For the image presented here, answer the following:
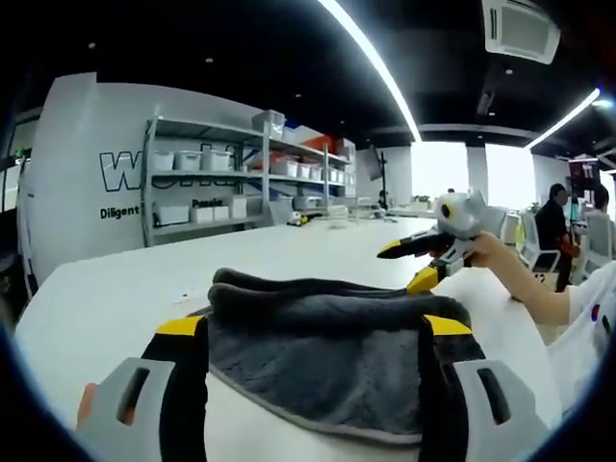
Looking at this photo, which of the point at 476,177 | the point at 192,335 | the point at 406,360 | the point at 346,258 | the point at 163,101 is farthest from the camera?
the point at 476,177

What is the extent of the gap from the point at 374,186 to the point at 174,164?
16.792 feet

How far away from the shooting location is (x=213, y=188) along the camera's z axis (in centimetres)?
253.3

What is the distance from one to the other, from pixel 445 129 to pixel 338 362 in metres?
5.80

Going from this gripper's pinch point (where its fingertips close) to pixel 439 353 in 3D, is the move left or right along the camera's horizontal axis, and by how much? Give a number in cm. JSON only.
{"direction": "right", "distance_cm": 5.9}

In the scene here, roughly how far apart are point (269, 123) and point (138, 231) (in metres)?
2.13

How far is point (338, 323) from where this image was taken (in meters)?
0.21

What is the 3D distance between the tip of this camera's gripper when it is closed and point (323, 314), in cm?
10.0

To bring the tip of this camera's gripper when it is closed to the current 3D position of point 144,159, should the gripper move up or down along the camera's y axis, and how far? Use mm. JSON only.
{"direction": "up", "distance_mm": 868}

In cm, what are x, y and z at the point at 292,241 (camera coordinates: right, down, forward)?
(-8.0, 4.2, 81.3)

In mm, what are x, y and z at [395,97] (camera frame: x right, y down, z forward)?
(1340, -2149, 2596)

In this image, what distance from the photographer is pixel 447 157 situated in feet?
15.27

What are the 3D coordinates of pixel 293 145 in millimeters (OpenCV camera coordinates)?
(-305, -1344, 3043)

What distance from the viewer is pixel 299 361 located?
0.564 ft

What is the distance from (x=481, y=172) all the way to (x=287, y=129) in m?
5.22

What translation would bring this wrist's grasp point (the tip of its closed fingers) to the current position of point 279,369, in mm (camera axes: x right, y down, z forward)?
(-29, 81, 36)

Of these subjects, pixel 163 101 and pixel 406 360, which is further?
pixel 163 101

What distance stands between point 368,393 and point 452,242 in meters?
0.26

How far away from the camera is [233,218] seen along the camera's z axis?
2.44m

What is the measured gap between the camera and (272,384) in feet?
0.46

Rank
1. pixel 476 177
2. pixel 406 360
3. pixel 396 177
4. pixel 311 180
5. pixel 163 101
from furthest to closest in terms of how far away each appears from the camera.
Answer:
pixel 396 177
pixel 476 177
pixel 311 180
pixel 163 101
pixel 406 360

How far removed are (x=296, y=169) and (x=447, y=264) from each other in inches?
121.86

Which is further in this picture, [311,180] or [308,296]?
[311,180]

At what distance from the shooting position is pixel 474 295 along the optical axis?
0.28 m

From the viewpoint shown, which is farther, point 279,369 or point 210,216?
point 210,216

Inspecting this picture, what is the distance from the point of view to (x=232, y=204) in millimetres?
2455

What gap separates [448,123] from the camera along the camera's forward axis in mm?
3738
